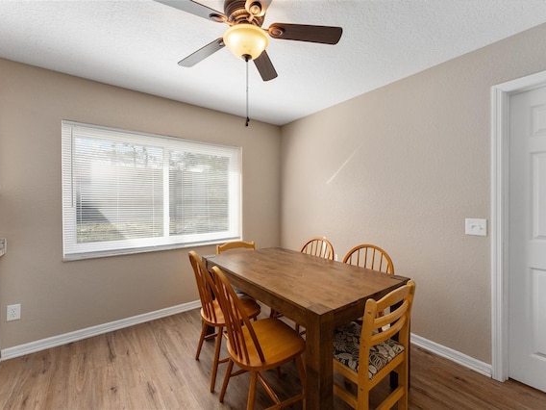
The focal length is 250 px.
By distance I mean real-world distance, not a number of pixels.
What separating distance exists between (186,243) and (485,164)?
120 inches

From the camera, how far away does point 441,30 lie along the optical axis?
1728mm

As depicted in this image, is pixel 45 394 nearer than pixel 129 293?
Yes

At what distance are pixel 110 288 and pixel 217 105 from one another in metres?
2.34

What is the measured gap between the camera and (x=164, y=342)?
92.9 inches

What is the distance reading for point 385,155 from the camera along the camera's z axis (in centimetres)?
255

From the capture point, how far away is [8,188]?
2137mm

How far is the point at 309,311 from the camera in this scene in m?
1.18

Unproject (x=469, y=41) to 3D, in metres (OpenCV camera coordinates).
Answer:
(1.45, -1.20, 1.84)

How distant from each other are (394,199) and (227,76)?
78.8 inches

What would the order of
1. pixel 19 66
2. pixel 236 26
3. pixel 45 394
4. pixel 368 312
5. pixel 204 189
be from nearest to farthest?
pixel 368 312 → pixel 236 26 → pixel 45 394 → pixel 19 66 → pixel 204 189

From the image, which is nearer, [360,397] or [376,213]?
[360,397]

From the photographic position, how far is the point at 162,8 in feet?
5.14

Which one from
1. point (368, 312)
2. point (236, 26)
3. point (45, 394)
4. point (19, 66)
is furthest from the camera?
point (19, 66)

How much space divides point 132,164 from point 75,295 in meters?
1.39

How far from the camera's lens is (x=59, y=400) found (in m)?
1.67

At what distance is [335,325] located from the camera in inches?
47.1

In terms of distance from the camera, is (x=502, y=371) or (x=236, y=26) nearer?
(x=236, y=26)

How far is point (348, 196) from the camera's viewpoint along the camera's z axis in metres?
2.93

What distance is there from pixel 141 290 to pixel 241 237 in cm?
135

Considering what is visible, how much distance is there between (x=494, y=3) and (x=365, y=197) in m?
1.71

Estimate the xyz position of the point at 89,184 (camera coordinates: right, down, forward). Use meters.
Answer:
(-1.81, -0.20, 2.53)

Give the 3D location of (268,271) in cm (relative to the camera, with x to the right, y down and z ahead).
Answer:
(-3, 49, 184)
